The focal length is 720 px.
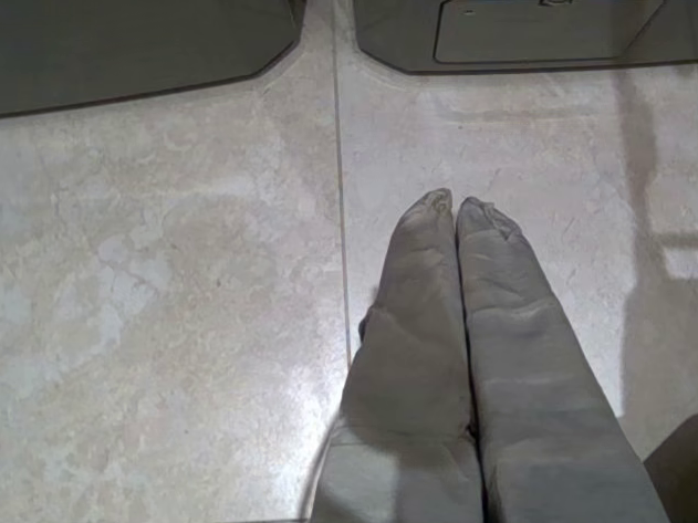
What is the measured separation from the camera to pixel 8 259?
0.653 meters

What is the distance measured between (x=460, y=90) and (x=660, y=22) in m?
0.176

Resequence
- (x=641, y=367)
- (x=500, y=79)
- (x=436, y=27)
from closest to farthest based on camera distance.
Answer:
(x=436, y=27), (x=641, y=367), (x=500, y=79)

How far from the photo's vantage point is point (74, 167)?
2.167ft

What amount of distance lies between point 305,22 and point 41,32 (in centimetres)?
23.7

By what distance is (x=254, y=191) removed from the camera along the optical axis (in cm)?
65.1

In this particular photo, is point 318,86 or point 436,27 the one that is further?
point 318,86

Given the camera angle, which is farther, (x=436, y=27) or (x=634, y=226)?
(x=634, y=226)

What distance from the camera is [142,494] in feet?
2.035

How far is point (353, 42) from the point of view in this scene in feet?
2.181

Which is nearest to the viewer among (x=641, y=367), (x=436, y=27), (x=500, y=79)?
(x=436, y=27)

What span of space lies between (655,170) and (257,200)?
354mm

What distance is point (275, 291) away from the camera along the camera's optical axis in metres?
0.637

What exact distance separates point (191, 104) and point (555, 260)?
1.155 ft

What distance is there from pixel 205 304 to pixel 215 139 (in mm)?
147

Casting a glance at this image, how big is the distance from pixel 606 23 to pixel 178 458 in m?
0.493

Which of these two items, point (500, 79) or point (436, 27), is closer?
point (436, 27)

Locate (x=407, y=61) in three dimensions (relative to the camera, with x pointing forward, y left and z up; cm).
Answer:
(62.8, -5.1, 17.2)

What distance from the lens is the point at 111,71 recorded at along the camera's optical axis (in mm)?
596

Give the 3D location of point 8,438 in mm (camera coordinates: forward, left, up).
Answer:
(634, 290, -151)

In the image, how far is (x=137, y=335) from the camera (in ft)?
2.094

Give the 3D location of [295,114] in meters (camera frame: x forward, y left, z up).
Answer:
(0.659, 0.047, 0.132)

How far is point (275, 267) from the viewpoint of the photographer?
25.22 inches
